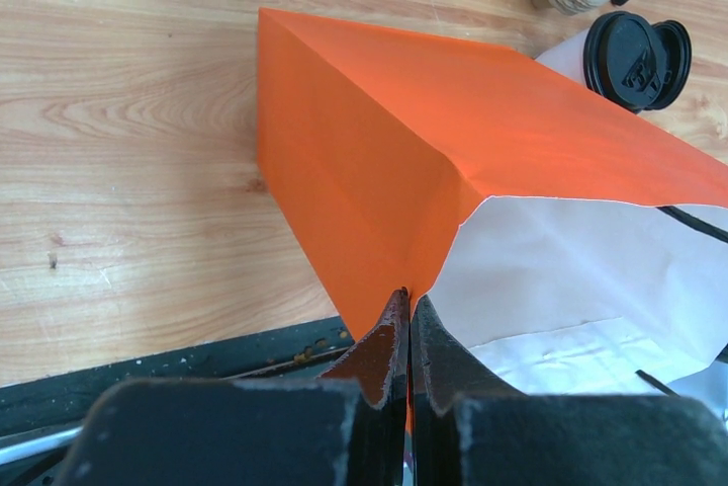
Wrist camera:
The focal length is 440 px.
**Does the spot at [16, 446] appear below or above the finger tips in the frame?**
below

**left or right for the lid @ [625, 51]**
right

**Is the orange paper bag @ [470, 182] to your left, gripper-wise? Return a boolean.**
false

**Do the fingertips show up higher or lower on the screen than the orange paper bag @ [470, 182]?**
lower

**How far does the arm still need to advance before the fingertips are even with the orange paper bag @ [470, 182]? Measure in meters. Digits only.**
0.008

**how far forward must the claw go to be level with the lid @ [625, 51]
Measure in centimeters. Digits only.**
28.2

